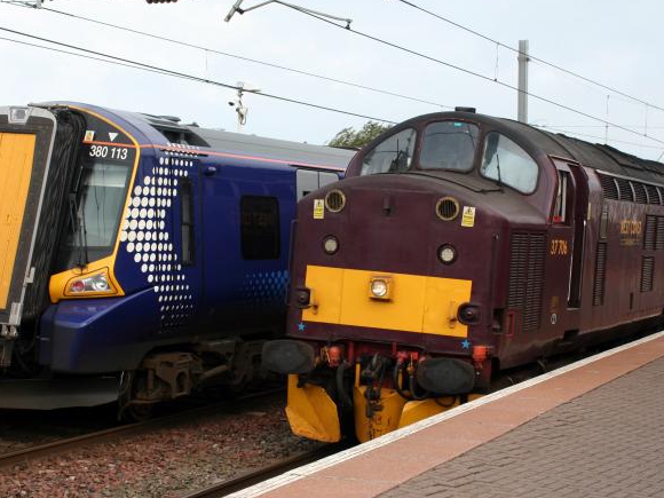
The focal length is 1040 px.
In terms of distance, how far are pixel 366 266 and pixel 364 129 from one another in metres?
39.8

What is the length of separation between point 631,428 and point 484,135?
337cm

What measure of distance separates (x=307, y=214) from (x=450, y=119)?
1.86 meters

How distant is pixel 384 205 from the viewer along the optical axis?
387 inches

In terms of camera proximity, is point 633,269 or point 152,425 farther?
point 633,269

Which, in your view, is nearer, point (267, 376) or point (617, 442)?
point (617, 442)

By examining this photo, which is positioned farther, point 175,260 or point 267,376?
point 267,376

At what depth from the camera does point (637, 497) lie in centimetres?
668

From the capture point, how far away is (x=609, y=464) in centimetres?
755

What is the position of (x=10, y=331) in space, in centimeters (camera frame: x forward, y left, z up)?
(1008, 313, -80)

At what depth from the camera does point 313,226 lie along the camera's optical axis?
33.6ft

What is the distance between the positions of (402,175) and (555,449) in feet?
10.7

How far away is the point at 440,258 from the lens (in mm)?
9505

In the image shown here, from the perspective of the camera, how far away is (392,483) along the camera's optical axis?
6839mm

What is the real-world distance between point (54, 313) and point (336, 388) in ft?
9.49

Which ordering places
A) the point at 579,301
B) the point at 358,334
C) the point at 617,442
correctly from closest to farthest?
the point at 617,442 → the point at 358,334 → the point at 579,301

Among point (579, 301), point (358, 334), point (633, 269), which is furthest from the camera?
point (633, 269)

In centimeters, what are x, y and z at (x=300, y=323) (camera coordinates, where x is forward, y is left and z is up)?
(1012, 31, -73)

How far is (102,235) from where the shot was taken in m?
10.5

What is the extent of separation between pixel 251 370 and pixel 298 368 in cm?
329

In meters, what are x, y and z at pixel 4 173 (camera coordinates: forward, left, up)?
(10.67, 3.38, 0.78)

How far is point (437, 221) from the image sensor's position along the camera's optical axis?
31.3 feet

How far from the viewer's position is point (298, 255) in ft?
33.9
